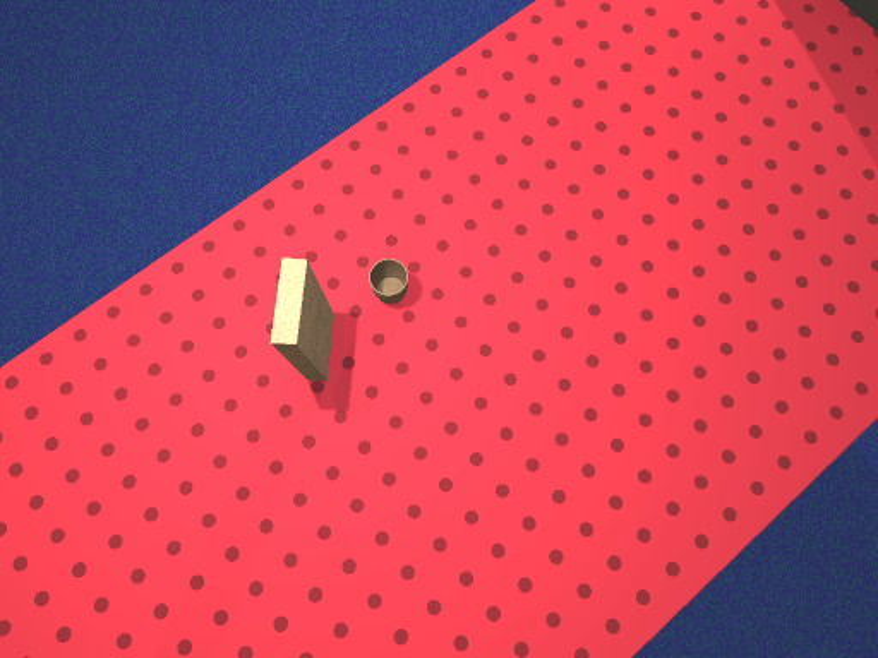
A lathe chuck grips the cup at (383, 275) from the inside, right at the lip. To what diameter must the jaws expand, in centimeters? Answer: 4.4
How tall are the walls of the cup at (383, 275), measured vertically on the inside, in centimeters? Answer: 5.0
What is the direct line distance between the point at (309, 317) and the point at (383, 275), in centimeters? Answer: 17.3
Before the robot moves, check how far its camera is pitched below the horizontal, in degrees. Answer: 75
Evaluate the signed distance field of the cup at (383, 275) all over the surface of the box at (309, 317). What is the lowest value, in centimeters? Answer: 5.4
